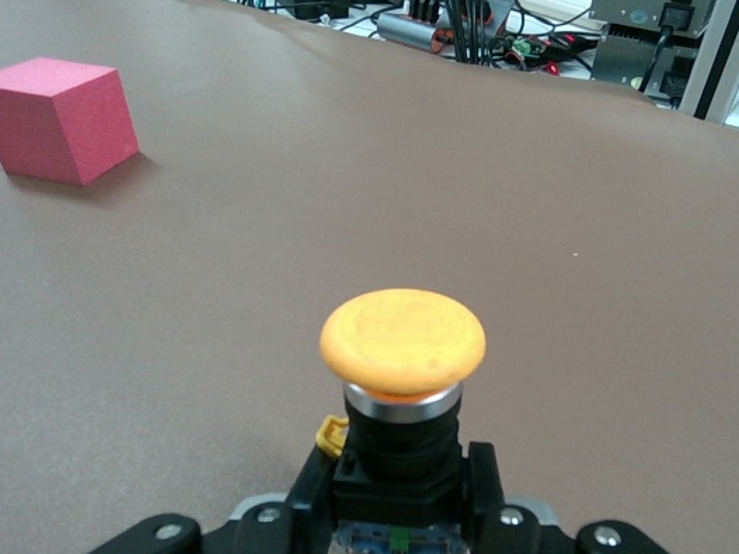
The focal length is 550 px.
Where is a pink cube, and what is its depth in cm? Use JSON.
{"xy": [58, 118], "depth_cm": 32.3}
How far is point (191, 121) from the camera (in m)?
0.45
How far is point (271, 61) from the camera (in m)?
0.59
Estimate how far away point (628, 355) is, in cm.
26.4
